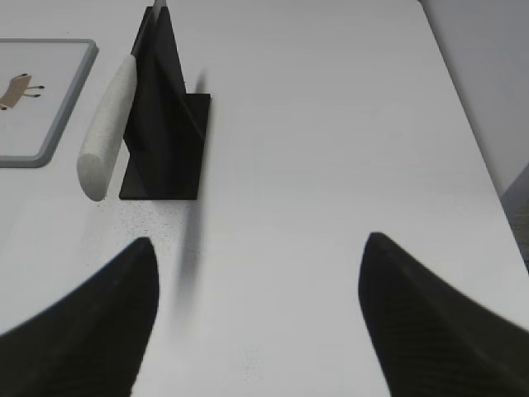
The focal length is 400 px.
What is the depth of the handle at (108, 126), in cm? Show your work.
Real size ≈ 2.3 cm
Edge pixels: (92, 121), (123, 131)
Size in the image = √((123 − 92)² + (131 − 121)²) = 33 px
Depth = focal length × real size / size in the image = 400 × 2.3 / 33 = 27.9 cm
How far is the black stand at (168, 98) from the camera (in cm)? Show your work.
Real size ≈ 16.9 cm
Edge pixels: (159, 199), (174, 42)
Size in the image = √((174 − 159)² + (199 − 42)²) = 158 px
Depth = focal length × real size / size in the image = 400 × 16.9 / 158 = 42.8 cm
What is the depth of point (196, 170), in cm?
43.3
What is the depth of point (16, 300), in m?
0.353
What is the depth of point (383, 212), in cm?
40.3
